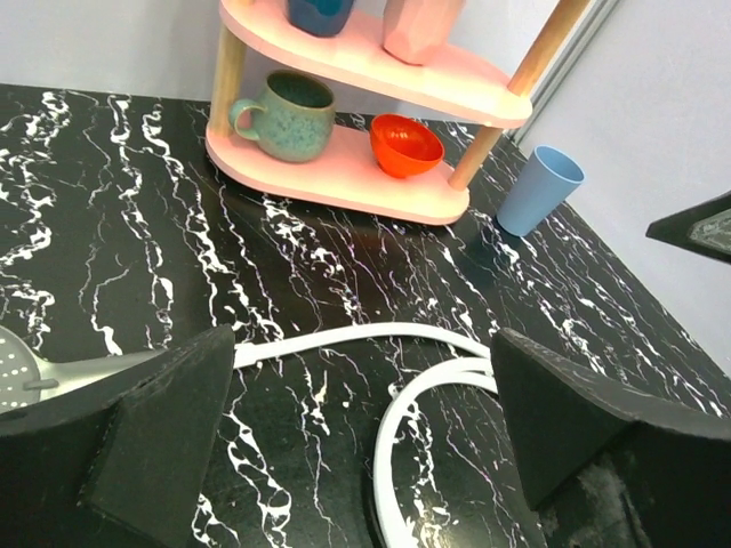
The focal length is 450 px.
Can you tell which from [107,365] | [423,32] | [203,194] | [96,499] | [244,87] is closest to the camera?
[96,499]

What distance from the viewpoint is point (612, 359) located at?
617 mm

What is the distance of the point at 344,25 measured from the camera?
1.572 feet

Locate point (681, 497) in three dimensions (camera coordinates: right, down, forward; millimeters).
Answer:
(48, 33, 67)

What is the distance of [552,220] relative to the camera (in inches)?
31.98

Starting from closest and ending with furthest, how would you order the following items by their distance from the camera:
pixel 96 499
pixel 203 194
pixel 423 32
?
pixel 96 499 < pixel 423 32 < pixel 203 194

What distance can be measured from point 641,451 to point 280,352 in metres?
0.38

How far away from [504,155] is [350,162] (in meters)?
0.42

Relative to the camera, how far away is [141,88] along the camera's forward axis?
0.61 meters

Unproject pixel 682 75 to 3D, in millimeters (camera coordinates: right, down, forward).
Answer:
(531, -341, 741)

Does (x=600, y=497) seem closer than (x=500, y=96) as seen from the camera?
Yes

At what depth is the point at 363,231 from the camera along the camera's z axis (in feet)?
1.97

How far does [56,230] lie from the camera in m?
0.43

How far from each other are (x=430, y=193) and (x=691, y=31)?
1.715 ft

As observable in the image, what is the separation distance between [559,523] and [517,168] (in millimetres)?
887

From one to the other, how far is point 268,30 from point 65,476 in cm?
47.3

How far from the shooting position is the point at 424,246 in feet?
2.06

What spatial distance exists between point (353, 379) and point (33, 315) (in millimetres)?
289

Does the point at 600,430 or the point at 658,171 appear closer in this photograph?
the point at 600,430

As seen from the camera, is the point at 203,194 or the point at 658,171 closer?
the point at 203,194

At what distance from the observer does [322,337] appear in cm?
46.2

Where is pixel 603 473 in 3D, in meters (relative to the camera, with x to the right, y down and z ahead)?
(0.047, 0.038, 0.087)

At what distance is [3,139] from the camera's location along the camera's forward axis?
0.48m
